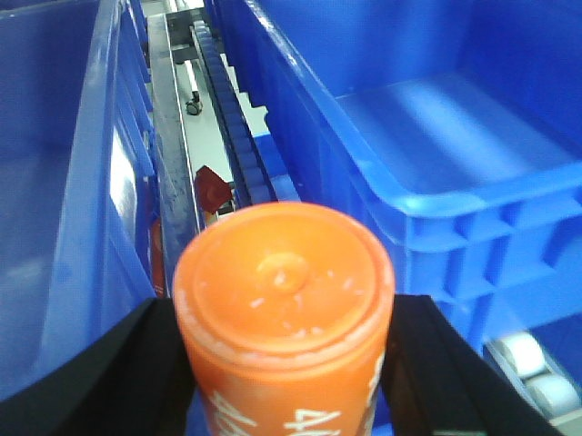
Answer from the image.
point column 298, row 269–the orange cylinder at column 284, row 281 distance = 0.004 m
the orange cylinder at column 284, row 281 camera depth = 0.092 m
further back: point column 242, row 122 or point column 102, row 212 = point column 242, row 122
